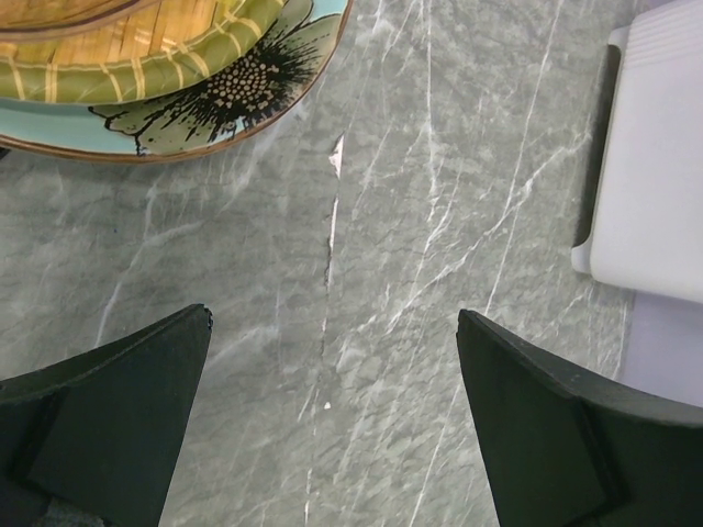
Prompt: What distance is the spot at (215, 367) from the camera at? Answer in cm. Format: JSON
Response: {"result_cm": 23.2}

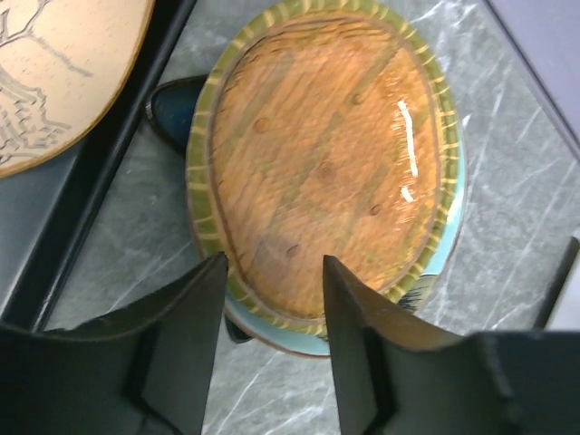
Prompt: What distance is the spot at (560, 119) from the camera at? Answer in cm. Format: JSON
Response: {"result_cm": 45.6}

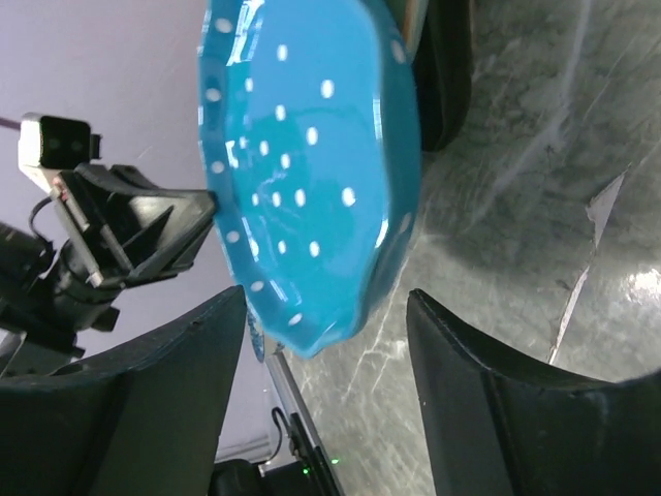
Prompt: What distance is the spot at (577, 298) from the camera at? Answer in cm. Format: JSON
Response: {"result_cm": 16.7}

